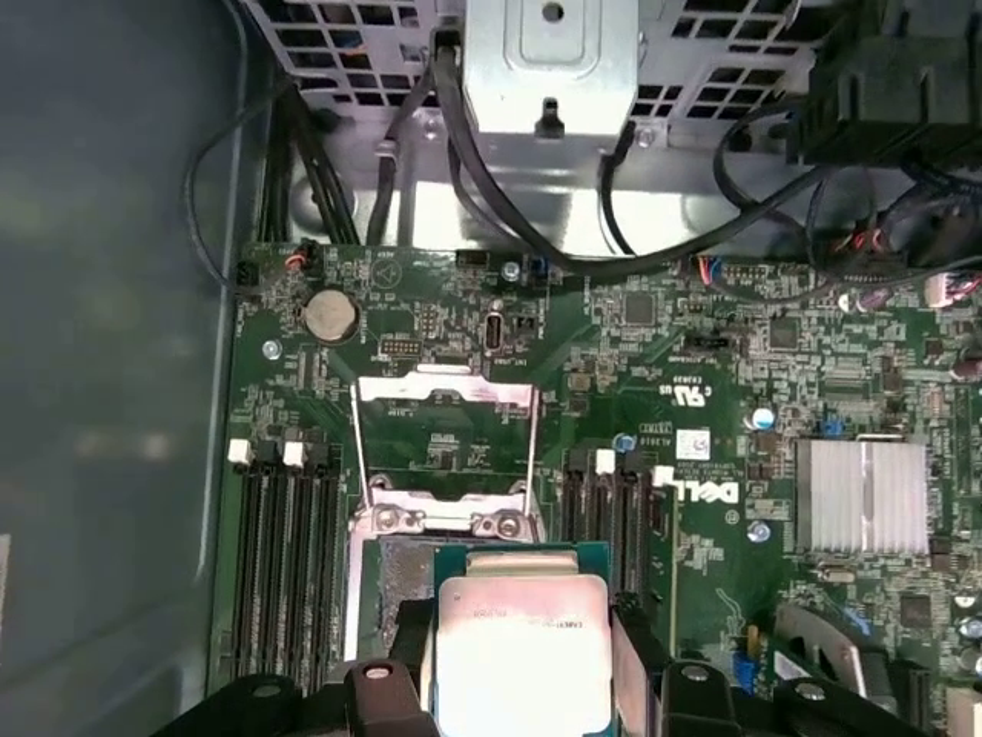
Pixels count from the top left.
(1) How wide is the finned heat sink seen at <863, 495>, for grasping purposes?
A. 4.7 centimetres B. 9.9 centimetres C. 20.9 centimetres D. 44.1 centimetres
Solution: A.
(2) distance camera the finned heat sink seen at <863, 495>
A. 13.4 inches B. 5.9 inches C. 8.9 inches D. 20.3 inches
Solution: C.
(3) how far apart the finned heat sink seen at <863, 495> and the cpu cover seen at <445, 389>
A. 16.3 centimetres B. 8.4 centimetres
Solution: A.
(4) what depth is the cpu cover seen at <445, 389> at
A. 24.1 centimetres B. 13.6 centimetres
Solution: A.
